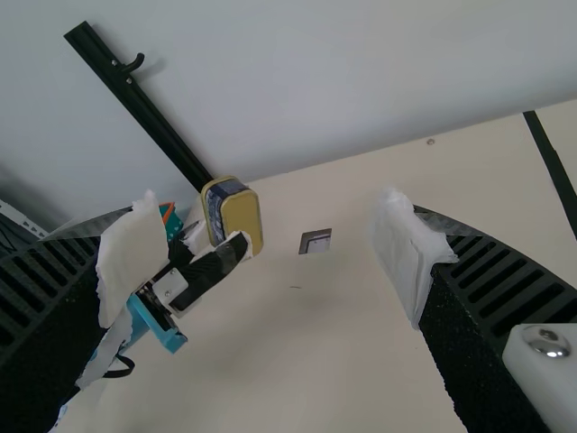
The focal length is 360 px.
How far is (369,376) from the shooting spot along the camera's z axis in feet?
1.519

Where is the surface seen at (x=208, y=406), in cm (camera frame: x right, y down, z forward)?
(-12.5, 29.4, 54.2)

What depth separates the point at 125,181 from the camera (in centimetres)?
107.2

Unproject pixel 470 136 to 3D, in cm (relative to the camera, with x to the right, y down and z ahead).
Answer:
(33.4, -14.7, 65.0)

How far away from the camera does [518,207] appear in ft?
1.688

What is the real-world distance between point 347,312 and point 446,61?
48.5 centimetres

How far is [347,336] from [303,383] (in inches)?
3.60

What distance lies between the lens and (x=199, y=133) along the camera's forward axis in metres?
0.880

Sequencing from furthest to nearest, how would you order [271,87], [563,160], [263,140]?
[263,140], [271,87], [563,160]

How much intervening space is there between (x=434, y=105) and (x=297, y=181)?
0.324 meters

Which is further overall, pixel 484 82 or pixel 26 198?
pixel 26 198

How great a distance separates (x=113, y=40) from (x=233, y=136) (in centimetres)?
31.8

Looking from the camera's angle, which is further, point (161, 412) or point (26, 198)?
point (26, 198)

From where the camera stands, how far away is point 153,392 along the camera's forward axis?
604mm

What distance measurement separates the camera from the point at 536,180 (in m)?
0.530

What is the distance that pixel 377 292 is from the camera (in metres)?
0.535

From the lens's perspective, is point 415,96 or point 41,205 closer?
point 415,96

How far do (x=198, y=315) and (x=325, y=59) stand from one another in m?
0.550

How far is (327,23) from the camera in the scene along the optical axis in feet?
2.083

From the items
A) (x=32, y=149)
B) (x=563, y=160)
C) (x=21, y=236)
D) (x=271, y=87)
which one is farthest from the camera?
(x=21, y=236)

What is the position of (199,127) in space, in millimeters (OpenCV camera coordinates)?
(-220, -217, 868)

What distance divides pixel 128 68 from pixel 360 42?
47.9 cm

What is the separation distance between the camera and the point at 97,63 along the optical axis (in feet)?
2.405
